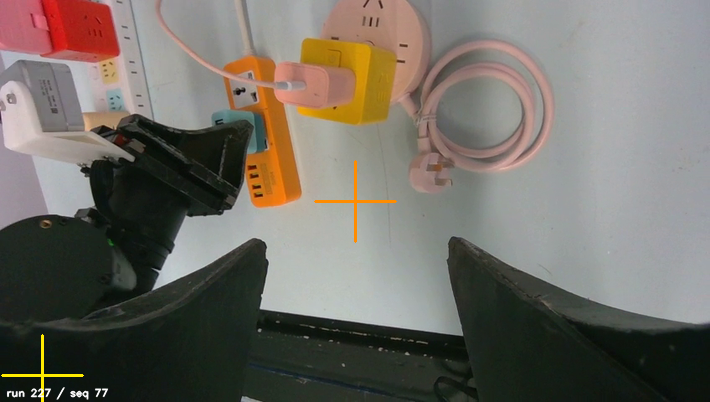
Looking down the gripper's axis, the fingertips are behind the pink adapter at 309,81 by 129 mm.
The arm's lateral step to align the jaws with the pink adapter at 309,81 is 31 mm to the left.
